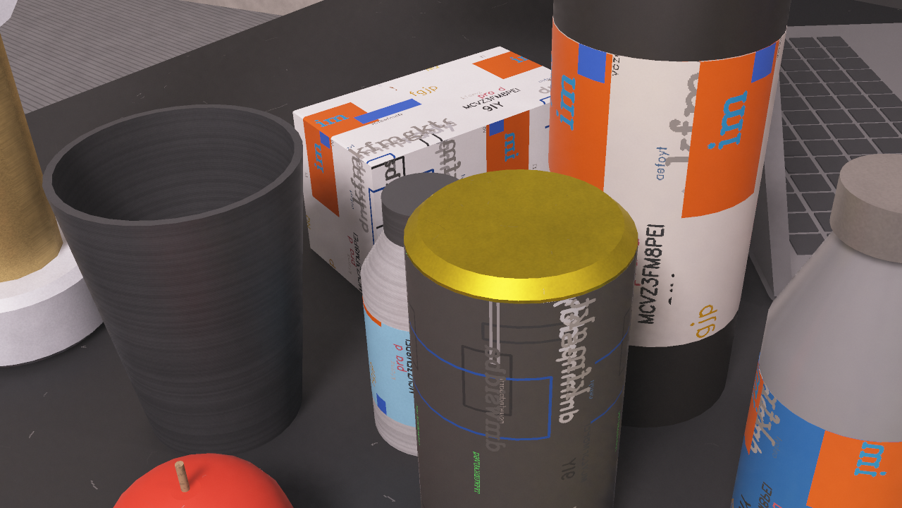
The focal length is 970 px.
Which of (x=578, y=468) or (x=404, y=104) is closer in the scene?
(x=578, y=468)

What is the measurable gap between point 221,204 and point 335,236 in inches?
3.21

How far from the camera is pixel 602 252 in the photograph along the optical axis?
0.26 metres

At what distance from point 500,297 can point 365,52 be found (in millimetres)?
484

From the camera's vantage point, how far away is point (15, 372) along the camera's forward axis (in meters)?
0.41

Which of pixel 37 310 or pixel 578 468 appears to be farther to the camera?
pixel 37 310

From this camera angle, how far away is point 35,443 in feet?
1.23

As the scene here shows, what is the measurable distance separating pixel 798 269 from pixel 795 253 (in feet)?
0.04

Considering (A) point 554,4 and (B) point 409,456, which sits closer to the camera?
(A) point 554,4

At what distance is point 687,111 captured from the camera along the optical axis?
299 millimetres

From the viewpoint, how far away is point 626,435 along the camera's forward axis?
0.37 meters

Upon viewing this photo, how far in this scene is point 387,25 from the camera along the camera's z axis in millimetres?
743

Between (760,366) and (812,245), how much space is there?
0.21 metres

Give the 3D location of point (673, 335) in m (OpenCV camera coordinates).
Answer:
(0.080, 0.029, 0.349)

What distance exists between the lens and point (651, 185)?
0.32m

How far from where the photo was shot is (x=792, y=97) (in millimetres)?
588

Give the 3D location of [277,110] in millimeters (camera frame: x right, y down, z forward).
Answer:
(-112, -92, 622)
